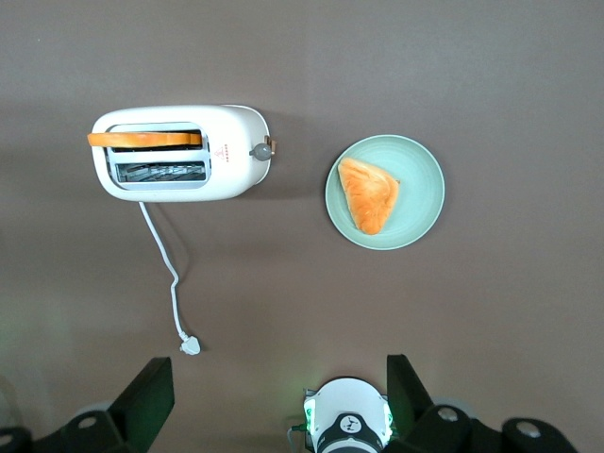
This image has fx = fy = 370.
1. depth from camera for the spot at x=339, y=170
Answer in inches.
23.7
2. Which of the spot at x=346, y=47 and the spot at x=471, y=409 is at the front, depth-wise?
spot at x=346, y=47
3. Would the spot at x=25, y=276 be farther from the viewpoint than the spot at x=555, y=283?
Yes
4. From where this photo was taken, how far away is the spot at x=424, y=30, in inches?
22.2
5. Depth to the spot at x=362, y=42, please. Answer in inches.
22.7
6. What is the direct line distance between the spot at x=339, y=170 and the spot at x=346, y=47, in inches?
7.7
